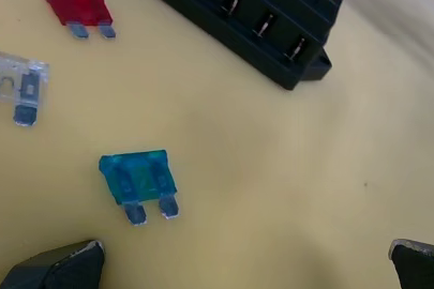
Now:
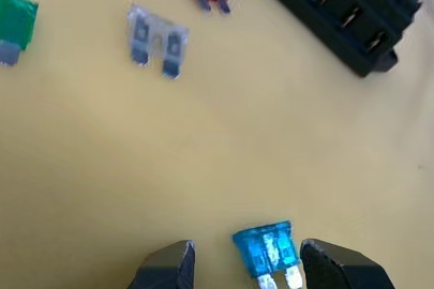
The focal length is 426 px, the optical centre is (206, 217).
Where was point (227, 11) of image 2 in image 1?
[112, 35]
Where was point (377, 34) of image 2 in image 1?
[299, 40]
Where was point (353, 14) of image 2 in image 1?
[267, 22]
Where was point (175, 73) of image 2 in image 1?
[31, 119]
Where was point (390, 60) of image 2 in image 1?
[321, 66]
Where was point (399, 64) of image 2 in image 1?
[332, 70]
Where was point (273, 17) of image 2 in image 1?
[177, 35]
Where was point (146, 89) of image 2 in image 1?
out of view
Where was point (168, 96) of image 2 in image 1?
[21, 148]
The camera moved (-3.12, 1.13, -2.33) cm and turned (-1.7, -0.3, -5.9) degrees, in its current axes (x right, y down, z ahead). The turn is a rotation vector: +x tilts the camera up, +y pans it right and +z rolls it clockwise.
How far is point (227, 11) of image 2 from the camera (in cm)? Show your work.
In image 1: (112, 35)
Lens distortion: small
Corrected for the turn = (112, 35) rotated by (1.7, 0.3, 5.9) degrees = (133, 11)
Shift in x = 133 - 227 = -94 px
Pixels from centre = 133 - 206 = -73 px
Depth = (focal length * move right - pixels from centre * move ahead) / shift = (426 * (-3.12) - (-73) * (-2.33)) / (-94) = (-1329.12 - 170.09) / (-94) = -1499.21 / (-94) = 15.9 cm
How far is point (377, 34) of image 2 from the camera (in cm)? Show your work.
In image 1: (299, 40)
Lens distortion: small
Corrected for the turn = (299, 40) rotated by (1.7, 0.3, 5.9) degrees = (321, 36)
Shift in x = 321 - 377 = -56 px
Pixels from centre = 321 - 206 = 115 px
Depth = (focal length * move right - pixels from centre * move ahead) / shift = (426 * (-3.12) - 115 * (-2.33)) / (-56) = (-1329.12 - (-267.95)) / (-56) = -1061.17 / (-56) = 18.9 cm
